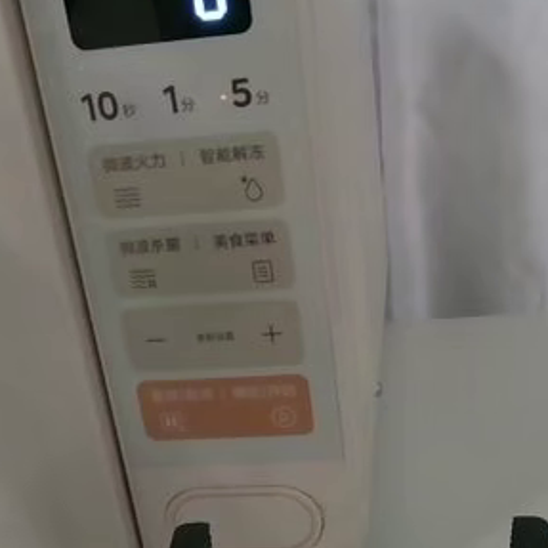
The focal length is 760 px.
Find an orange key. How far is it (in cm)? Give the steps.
Location: (222, 405)
Edges: (142, 412), (310, 404)
Apparent size = √((310 − 142)² + (412 − 404)²) = 168 px
Physical size ≈ 5.8 cm
Depth = focal length × physical size / apparent size = 760 × 5.8 / 168 = 26.2 cm
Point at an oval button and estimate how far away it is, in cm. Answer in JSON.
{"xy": [241, 518], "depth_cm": 26.9}
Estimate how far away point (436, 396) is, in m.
0.421
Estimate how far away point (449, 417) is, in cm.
39.9
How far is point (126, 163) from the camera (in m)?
0.224
